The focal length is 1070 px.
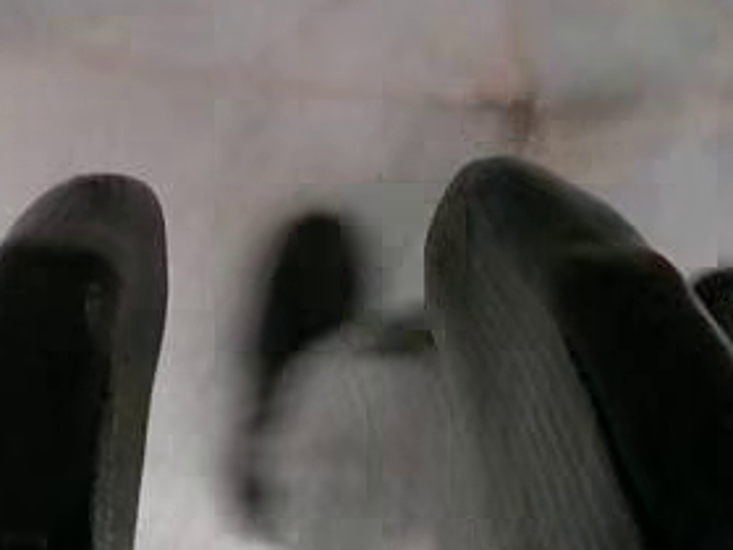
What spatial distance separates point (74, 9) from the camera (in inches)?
24.61

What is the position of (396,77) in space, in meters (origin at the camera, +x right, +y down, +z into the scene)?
(0.018, -0.123, 0.662)

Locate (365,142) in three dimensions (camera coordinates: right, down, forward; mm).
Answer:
(-1, -82, 664)

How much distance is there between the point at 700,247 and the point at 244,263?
11.26 inches

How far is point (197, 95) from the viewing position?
2.109 feet

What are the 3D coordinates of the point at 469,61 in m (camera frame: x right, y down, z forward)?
(0.063, -0.133, 0.669)

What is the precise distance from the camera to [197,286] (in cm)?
66.1

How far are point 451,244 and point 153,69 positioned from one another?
0.567m

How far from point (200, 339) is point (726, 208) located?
0.340m

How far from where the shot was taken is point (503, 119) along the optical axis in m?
0.676

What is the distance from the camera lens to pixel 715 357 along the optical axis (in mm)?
74

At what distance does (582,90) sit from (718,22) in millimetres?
97

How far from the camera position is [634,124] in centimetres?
69.1

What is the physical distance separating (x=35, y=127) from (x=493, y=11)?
0.960 ft

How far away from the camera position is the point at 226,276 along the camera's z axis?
663mm

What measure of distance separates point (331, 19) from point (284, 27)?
0.030 metres

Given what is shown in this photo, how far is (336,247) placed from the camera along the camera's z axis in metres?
0.671

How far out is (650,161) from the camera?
69.5 cm
